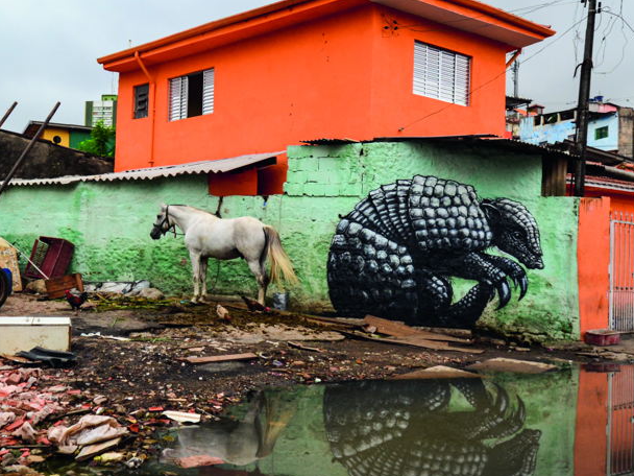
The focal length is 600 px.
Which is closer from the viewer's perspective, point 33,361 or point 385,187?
point 33,361

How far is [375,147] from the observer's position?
1079cm

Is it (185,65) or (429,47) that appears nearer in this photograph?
(429,47)

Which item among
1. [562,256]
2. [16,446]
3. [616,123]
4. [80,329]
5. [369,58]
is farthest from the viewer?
[616,123]

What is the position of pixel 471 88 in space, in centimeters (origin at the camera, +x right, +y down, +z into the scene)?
(349, -337, 1407)

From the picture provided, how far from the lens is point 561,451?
435 centimetres

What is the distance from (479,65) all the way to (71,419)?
40.8ft

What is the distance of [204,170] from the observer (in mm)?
11901

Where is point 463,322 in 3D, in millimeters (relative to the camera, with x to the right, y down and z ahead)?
(2531, 1465, 10534)

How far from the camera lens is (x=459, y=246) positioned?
34.8 feet

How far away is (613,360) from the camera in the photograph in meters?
8.92

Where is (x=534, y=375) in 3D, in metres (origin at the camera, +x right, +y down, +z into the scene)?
(2.65, 1.68, 7.43)

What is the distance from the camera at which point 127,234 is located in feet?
43.7

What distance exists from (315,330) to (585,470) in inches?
217

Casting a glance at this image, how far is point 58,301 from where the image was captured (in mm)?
10811

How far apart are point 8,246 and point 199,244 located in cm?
467

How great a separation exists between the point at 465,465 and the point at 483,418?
50.8 inches

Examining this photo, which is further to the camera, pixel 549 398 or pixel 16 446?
pixel 549 398

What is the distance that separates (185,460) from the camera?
372 centimetres

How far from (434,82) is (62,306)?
8.91 meters

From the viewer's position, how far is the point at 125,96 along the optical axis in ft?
56.5

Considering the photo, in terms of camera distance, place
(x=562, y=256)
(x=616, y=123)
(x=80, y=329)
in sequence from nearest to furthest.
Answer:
1. (x=80, y=329)
2. (x=562, y=256)
3. (x=616, y=123)

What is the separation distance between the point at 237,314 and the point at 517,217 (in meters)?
5.15
